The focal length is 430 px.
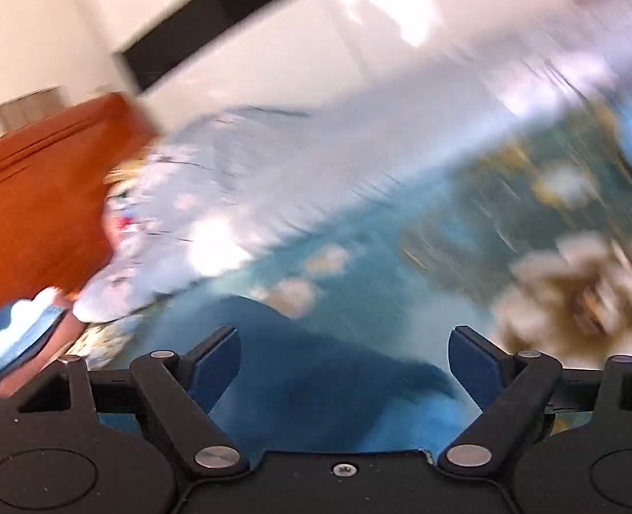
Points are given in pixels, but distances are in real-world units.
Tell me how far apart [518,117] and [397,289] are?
1.069 ft

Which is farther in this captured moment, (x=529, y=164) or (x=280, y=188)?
(x=280, y=188)

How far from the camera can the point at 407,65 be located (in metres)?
1.702

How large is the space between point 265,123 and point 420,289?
1.310m

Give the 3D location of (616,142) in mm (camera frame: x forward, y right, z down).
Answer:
(394, 345, -129)

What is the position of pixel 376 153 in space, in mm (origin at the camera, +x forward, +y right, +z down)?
(687, 98, -169)

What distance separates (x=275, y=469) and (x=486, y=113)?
23.85 inches

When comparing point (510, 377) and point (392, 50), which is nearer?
point (510, 377)

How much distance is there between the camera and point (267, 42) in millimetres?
1754

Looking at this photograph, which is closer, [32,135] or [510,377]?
[510,377]

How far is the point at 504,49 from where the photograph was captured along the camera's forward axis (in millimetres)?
975

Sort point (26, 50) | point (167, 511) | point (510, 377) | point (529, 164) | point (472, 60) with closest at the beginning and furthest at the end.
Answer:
point (167, 511) < point (510, 377) < point (529, 164) < point (472, 60) < point (26, 50)

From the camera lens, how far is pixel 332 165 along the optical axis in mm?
763

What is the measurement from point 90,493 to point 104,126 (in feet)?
5.864

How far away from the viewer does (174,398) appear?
0.250ft

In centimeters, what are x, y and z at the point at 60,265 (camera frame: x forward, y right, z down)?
(112.4, -76.7, 3.6)

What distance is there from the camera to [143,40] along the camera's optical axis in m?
1.833

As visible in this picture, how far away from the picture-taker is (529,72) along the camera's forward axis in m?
0.560

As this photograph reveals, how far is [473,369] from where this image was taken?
0.340 ft

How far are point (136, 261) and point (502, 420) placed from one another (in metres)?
0.940

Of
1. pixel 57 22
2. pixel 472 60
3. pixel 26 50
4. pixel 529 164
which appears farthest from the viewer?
pixel 57 22

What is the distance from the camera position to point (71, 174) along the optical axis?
1.289 metres

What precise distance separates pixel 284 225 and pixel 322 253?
0.125 m
